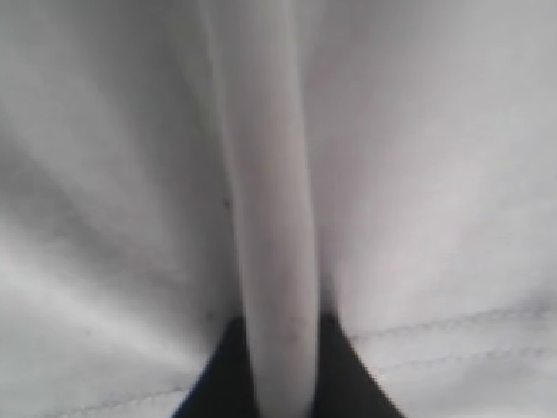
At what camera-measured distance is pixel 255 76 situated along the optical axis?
107mm

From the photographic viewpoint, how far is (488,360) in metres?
0.137

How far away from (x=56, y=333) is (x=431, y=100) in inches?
3.07

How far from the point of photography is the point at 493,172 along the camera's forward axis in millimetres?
120

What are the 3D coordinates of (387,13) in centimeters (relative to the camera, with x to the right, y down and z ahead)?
(1.7, -3.0, 10.8)

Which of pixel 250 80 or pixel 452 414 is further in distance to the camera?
pixel 452 414

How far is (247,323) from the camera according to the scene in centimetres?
12.3

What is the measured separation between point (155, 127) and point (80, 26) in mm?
19

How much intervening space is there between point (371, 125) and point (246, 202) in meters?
0.024

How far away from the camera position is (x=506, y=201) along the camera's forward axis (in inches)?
4.83

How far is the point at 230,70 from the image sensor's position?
10.6 cm

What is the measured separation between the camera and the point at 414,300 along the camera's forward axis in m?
0.130

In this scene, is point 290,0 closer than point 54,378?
Yes

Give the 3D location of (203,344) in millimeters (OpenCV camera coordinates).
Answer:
(-14, 25, 129)

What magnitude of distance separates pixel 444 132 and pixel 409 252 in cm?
2.2

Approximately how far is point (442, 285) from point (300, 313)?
29mm

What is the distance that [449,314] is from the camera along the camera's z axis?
0.134 metres

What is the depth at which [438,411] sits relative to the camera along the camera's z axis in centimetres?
13.7

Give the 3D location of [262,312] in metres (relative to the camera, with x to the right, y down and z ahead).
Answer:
(-0.003, 0.018, 0.121)
